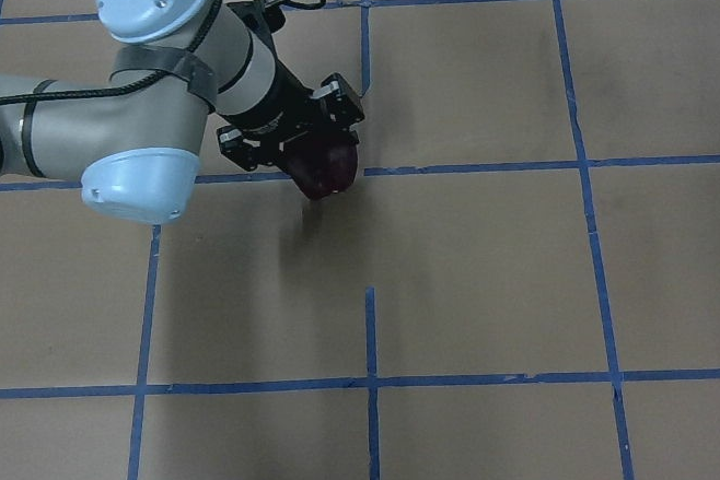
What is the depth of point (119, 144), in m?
0.534
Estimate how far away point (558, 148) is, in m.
0.883
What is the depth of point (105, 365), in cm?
80.5
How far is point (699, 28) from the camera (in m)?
0.940
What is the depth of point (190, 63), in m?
0.556
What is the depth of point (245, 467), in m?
0.756
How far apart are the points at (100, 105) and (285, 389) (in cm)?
37.8
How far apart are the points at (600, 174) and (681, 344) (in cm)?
20.3
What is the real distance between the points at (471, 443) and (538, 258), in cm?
20.9
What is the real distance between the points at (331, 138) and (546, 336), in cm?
30.5
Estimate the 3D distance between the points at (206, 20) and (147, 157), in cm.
11.7
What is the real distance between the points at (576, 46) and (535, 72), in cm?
6.4
